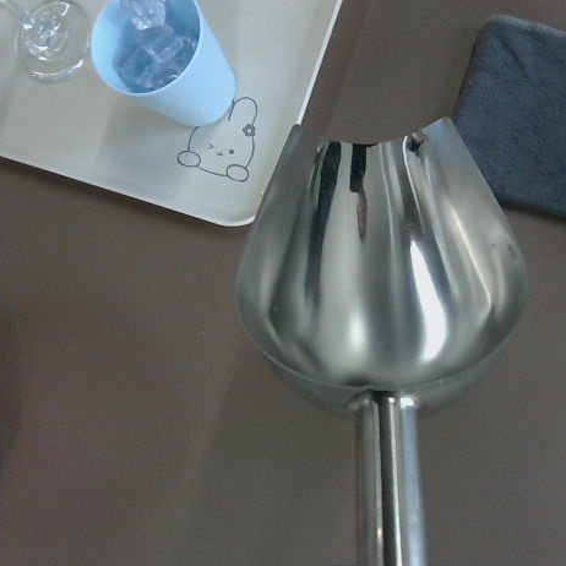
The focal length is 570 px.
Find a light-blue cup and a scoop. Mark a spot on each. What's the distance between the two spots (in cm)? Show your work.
Light-blue cup: pixel (199, 97), depth ~ 37.8 cm
Scoop: pixel (384, 275), depth ~ 19.6 cm
Gap in the image plane ~ 16.6 cm
Depth gap = 37.8 - 19.6 = 18.2 cm
Straight-line distance = sqrt(gap in the image plane**2 + depth gap**2) = sqrt(16.6**2 + 18.2**2) = 24.6 cm
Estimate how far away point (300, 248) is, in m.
0.202
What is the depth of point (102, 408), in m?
0.430
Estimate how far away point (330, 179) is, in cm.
20.5
